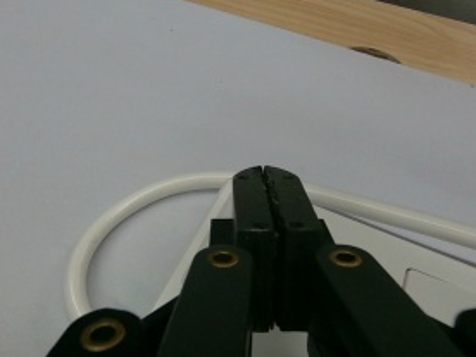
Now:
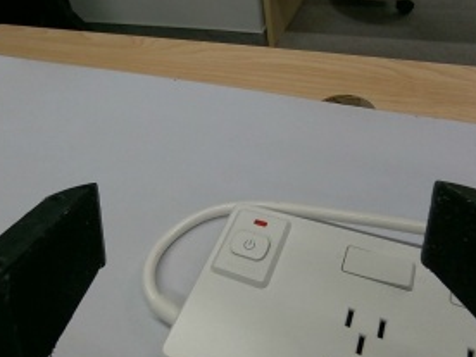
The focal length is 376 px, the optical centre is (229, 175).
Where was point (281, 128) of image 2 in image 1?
[292, 76]
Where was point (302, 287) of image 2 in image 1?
hidden
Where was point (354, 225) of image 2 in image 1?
[397, 228]
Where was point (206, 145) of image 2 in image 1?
[184, 84]
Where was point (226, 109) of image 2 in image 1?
[217, 40]
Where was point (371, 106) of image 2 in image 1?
[402, 67]
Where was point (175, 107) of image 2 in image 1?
[144, 27]
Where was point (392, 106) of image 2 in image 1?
[428, 70]
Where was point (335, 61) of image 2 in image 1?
[357, 5]
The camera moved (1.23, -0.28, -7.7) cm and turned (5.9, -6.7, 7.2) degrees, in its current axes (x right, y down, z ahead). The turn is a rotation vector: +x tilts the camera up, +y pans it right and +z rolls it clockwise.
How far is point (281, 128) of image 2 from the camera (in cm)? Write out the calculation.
Same point in image 1: (292, 76)
Lens distortion: small
Corrected for the turn = (292, 76) rotated by (-5.9, 6.7, -7.2) degrees = (326, 105)
Disparity in x = 326 - 281 = 45 px
Pixels from centre = 326 - 229 = 97 px
Depth = (focal length * move right - pixels from centre * move ahead) / disparity = (376 * 1.23 - 97 * (-7.7)) / 45 = (462.48 - (-746.9)) / 45 = 1209.38 / 45 = 26.9 cm
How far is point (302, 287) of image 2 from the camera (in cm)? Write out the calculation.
Same point in image 1: hidden, so can't triangulate
Depth by eye ~ 16.6 cm
